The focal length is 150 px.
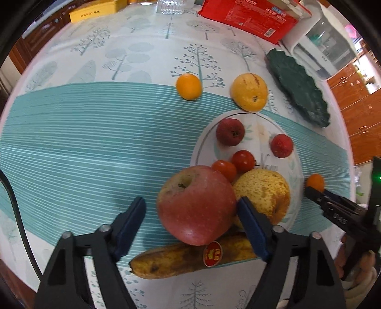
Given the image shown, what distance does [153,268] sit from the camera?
9.1 cm

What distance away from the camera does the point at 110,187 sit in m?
0.135

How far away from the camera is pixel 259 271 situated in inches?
5.79

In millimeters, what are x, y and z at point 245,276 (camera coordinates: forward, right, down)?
(142, 77, 158)

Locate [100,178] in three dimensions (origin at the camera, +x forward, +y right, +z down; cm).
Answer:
(13.4, -9.4, 1.9)

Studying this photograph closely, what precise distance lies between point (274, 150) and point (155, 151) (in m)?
0.158

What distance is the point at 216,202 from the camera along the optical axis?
0.095 meters

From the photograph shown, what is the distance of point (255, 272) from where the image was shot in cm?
14.6

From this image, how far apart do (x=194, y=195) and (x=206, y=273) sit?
11.7 centimetres

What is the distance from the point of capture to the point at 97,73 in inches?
6.19

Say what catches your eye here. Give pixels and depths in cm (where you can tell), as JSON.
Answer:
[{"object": "speckled yellow pear", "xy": [264, 192], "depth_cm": 11.1}, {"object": "brown-spotted banana", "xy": [186, 259], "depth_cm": 10.4}, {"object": "glass", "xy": [170, 5]}, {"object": "red package", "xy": [247, 17]}, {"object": "large yellow citrus", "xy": [249, 91], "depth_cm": 15.5}, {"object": "big red apple", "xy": [195, 206], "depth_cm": 9.3}]

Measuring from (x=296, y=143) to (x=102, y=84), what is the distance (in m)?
0.322

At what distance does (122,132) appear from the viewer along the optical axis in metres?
0.150

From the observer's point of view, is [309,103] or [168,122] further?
[309,103]

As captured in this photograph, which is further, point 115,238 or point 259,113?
point 259,113

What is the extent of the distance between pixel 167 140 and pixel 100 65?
0.171 m

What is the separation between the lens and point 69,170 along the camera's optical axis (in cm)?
12.6

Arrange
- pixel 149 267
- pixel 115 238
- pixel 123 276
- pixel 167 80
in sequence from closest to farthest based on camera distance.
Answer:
pixel 115 238
pixel 149 267
pixel 123 276
pixel 167 80
